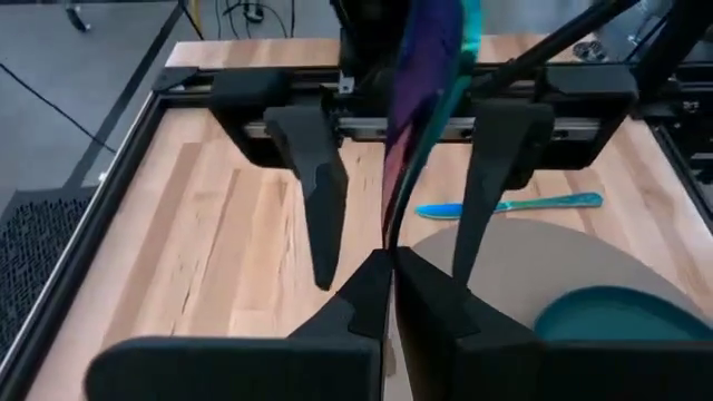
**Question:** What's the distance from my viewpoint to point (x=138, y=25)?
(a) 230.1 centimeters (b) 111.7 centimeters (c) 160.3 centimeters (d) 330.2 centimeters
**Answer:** (a)

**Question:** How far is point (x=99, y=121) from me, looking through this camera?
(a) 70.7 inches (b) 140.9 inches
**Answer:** (a)

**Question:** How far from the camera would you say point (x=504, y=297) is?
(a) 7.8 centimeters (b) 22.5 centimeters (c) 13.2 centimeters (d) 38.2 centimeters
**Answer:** (d)

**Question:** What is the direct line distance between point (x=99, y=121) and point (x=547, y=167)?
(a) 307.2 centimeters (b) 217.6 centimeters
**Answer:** (b)

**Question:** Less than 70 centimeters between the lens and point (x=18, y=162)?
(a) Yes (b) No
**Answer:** (b)

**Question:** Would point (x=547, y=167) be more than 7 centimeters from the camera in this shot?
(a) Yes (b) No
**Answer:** (a)

